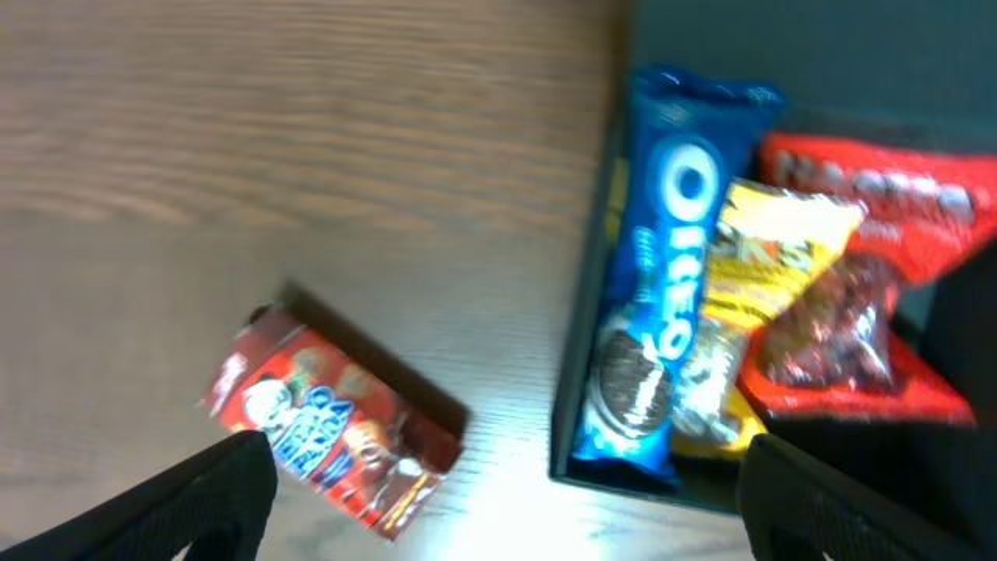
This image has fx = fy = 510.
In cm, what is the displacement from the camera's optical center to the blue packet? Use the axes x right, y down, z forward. (7.9, -6.6, 20.1)
